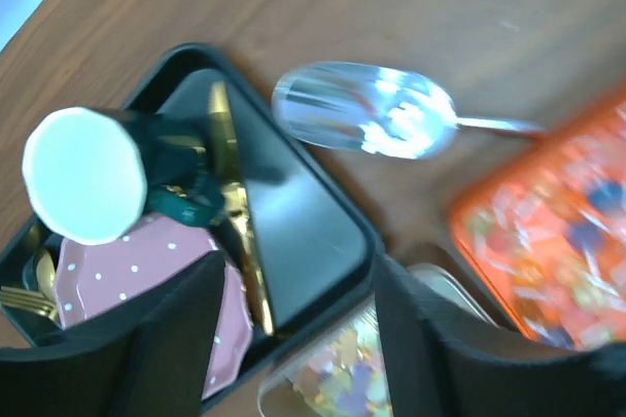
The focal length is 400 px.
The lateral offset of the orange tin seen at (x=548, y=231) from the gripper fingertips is 17 cm right.
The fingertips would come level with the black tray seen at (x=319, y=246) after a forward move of 11 cm.
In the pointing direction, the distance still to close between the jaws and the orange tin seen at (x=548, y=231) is 9 cm.
